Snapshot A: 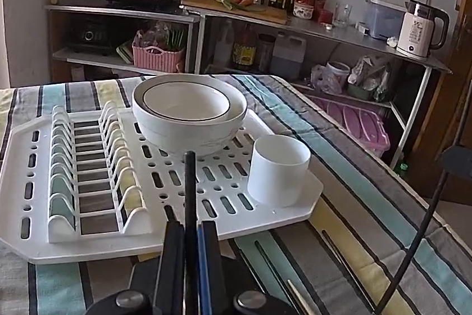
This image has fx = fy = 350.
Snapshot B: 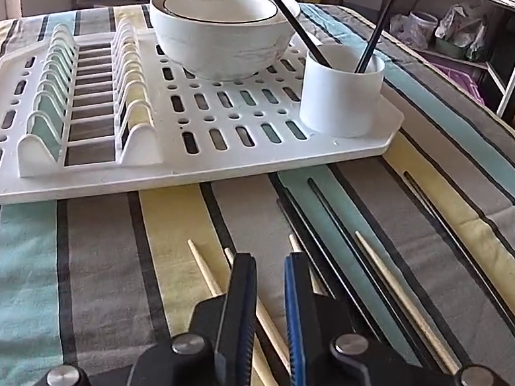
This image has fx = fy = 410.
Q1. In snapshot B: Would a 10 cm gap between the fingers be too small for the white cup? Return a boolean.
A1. false

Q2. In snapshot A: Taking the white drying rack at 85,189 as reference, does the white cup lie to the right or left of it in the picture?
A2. right

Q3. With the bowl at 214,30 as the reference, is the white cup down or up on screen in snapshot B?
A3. down

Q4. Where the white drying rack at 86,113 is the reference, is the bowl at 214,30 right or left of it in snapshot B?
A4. right

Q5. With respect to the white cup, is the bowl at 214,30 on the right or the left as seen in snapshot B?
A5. left

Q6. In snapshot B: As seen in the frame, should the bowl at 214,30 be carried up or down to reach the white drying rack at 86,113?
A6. down

